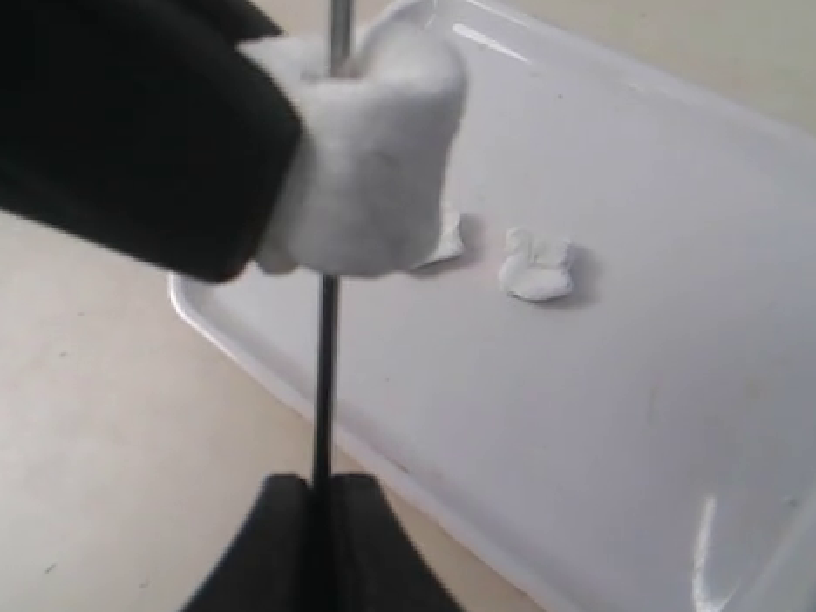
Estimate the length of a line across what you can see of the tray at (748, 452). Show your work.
True span ≈ 19.9 cm
Edges: (500, 572), (705, 93)
Span in the image = √((705 - 500)² + (572 - 93)²) = 521 px
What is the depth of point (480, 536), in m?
0.290
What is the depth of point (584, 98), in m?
0.353
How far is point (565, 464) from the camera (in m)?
0.296
